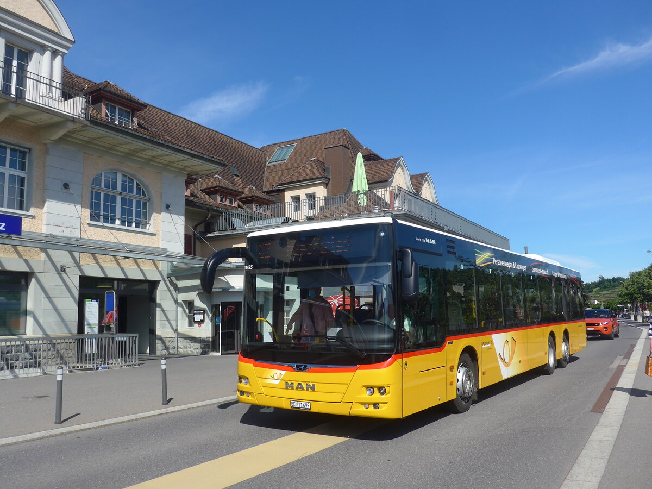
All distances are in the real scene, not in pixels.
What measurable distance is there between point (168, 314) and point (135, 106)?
8.45m

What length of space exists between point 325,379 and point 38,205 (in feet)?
47.5

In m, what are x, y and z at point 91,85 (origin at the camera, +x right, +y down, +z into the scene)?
(-10.40, -7.06, 24.03)

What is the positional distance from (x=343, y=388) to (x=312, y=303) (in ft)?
3.87

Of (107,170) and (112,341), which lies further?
(107,170)

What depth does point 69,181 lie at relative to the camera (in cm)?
1848

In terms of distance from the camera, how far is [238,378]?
7.64 m

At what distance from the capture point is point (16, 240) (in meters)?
14.7

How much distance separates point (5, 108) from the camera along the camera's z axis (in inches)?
626

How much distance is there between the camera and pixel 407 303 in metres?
6.94

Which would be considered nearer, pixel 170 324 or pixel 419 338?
pixel 419 338

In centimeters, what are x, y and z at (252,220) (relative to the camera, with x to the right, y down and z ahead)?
(-389, -125, 2870)

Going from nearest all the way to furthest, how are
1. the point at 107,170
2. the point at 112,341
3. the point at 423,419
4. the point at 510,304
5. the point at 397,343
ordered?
the point at 397,343
the point at 423,419
the point at 510,304
the point at 112,341
the point at 107,170

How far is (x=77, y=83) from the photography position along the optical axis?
22.0 m

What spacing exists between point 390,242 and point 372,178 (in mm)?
28140

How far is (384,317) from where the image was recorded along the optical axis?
665 cm

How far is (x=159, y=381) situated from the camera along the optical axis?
41.8 ft

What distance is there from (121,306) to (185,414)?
15.1 m

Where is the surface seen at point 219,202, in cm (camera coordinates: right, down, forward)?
(-562, -219, 2858)

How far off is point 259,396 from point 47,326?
12770 millimetres

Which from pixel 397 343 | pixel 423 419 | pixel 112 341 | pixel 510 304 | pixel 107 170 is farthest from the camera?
pixel 107 170

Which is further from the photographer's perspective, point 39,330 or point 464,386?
point 39,330

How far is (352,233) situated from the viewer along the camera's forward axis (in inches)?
278
